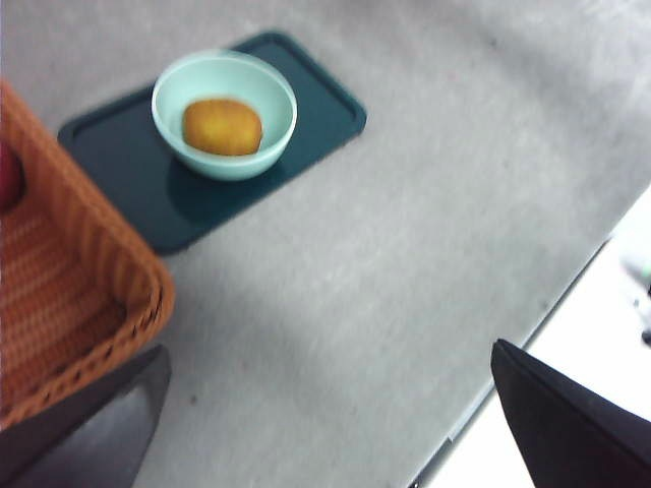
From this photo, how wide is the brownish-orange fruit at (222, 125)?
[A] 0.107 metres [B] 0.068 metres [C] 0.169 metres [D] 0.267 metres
[B]
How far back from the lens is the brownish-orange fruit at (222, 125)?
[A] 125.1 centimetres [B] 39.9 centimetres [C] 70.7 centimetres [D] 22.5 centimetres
[B]
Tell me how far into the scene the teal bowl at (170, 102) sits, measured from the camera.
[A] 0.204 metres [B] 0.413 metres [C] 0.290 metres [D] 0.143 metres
[B]
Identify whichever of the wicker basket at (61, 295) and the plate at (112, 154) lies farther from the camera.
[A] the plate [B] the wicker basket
[A]
